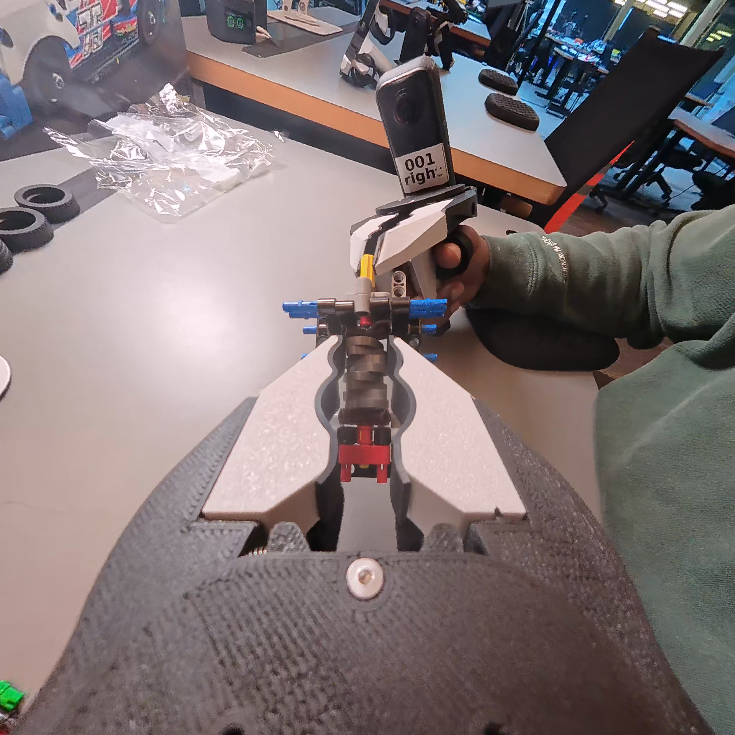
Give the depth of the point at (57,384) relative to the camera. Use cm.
20.9 centimetres or so.
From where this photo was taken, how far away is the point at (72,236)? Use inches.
The depth is 11.3 inches.
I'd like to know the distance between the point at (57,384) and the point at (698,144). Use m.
Roughly 4.780 metres in a straight line.
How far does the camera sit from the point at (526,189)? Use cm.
52.3 centimetres, roughly.
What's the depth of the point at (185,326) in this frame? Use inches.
I'd say 10.2 inches.
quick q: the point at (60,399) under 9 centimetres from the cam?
Nope.
